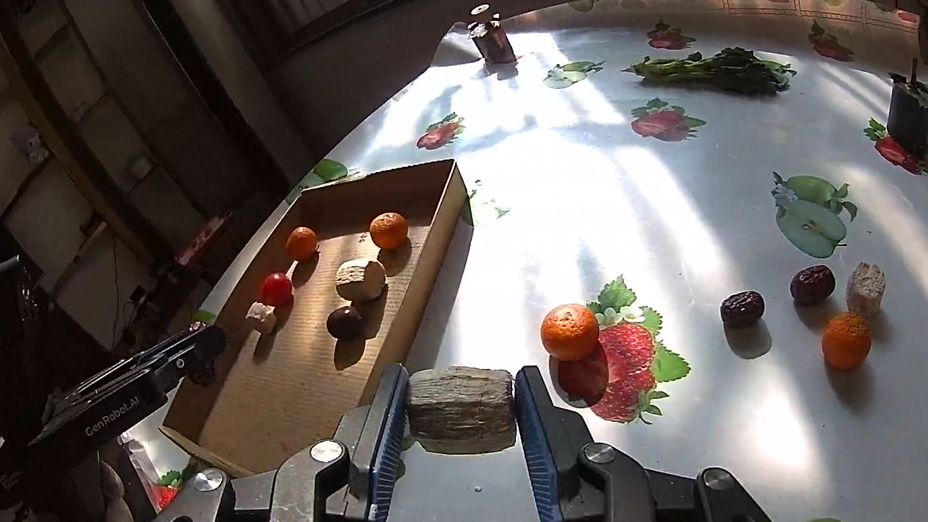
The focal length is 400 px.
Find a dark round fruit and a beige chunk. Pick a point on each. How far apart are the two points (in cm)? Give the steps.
Dark round fruit: at (741, 311), depth ≈ 17.7 cm
Beige chunk: at (360, 278), depth ≈ 29.3 cm
Difference across the image ≈ 22.7 cm
Depth difference = 29.3 - 17.7 = 11.6 cm
Straight-line distance = sqrt(difference across the image^2 + depth difference^2) = sqrt(22.7^2 + 11.6^2) = 25.5 cm
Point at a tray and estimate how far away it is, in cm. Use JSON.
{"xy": [280, 393], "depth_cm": 28.3}
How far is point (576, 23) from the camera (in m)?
0.56
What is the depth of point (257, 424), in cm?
27.0
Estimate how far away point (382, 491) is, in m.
0.07
